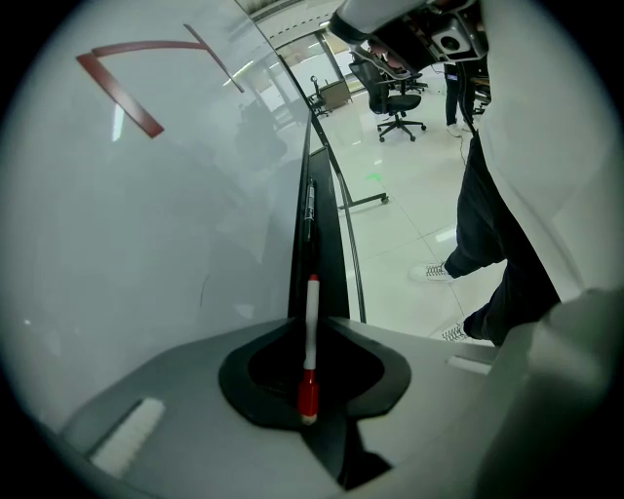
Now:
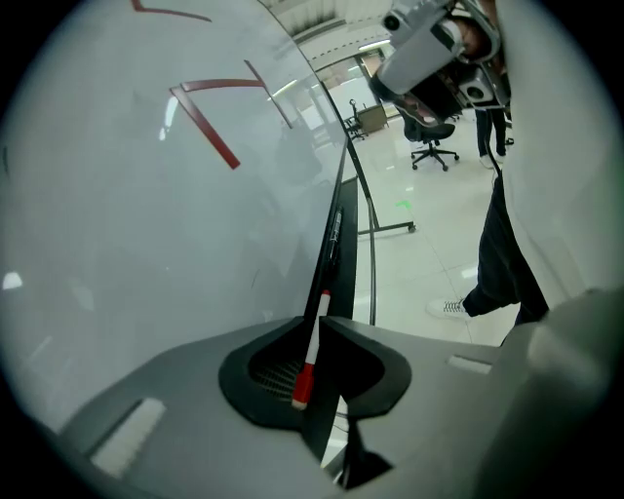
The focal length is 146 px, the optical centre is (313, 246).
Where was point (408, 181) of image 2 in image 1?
[376, 154]
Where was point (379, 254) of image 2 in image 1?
[356, 229]
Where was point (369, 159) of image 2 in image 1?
[334, 135]
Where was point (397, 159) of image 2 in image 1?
[363, 133]
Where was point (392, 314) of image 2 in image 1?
[377, 284]
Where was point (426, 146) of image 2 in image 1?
[392, 118]
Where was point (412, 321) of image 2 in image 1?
[397, 289]
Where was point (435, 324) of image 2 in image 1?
[419, 289]
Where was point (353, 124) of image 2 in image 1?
[316, 101]
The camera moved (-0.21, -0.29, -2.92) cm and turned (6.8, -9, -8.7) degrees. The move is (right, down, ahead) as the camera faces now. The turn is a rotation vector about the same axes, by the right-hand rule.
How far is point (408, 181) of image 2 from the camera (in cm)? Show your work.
Same point in image 1: (376, 154)
Lens distortion: too large to triangulate
Estimated depth ≈ 146.6 cm
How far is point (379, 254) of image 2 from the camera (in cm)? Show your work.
Same point in image 1: (356, 229)
Lens distortion: small
Without the rotation = (356, 229) rotated by (-6.8, 9, 8.7) degrees = (383, 255)
Parallax in x = 383 - 379 = 4 px, too small to triangulate
Estimated depth ≈ 110.3 cm
